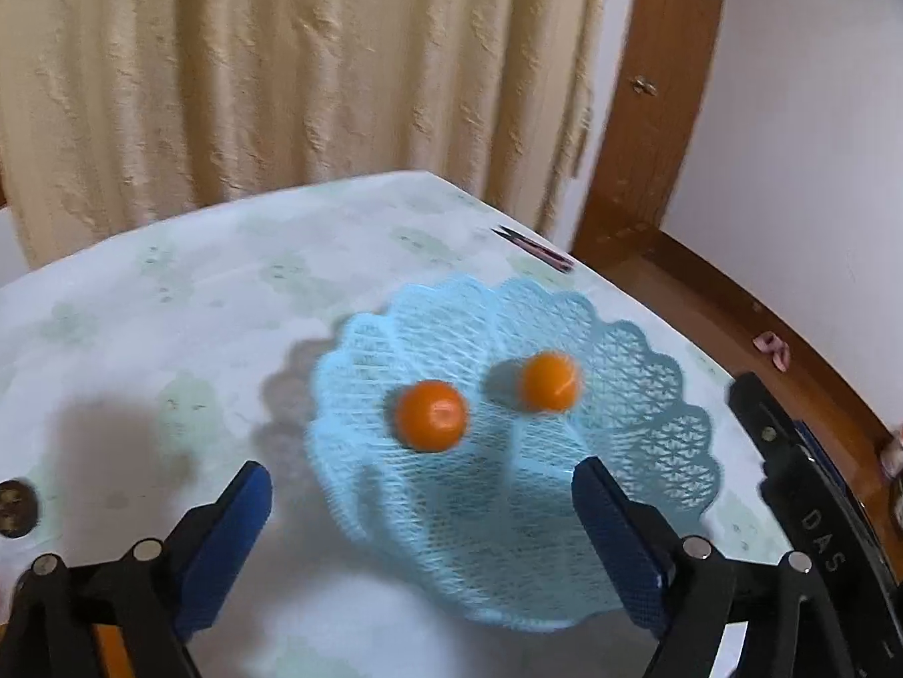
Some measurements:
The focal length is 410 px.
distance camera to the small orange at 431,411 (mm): 213
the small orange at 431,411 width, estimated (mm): 39
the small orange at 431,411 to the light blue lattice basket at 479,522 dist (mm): 64
